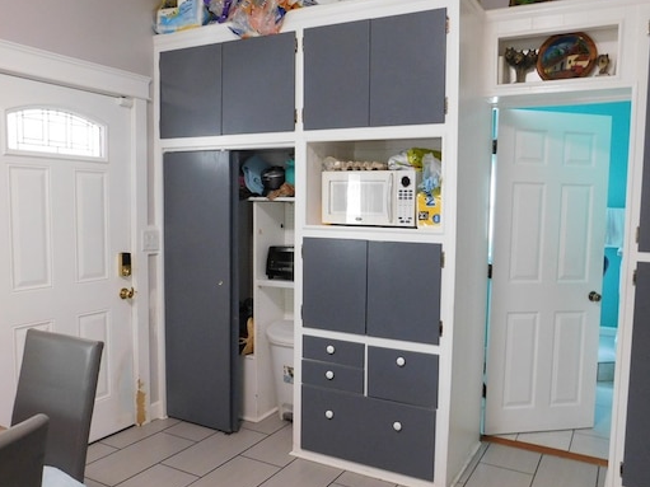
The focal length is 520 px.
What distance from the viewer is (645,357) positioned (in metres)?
2.29

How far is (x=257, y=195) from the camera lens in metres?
3.27

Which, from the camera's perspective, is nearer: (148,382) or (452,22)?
(452,22)

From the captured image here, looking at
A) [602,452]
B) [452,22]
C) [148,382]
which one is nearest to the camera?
[452,22]

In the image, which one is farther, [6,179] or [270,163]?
[270,163]

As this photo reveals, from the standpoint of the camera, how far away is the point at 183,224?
128 inches

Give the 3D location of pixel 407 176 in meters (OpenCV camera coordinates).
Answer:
(0.41, -0.33, 2.54)

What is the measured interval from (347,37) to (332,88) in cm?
26

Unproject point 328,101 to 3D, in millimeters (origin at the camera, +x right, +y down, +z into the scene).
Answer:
(23, -738, 2680)

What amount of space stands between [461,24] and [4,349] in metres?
2.69

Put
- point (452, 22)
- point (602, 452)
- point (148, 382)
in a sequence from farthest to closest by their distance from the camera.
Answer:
point (148, 382)
point (602, 452)
point (452, 22)

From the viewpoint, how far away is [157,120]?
10.8 feet

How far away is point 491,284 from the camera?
298 cm

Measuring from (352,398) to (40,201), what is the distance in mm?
1916

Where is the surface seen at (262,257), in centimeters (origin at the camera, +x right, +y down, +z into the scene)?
(-39, 9, 331)

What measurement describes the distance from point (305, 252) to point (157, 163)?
1222mm

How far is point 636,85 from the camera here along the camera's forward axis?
2.26 m

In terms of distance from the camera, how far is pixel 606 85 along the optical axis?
234 centimetres

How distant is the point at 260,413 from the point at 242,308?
0.69 meters

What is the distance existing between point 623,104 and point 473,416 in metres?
2.54

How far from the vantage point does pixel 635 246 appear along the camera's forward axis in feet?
7.48

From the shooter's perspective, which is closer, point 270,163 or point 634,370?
point 634,370

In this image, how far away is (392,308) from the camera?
256cm
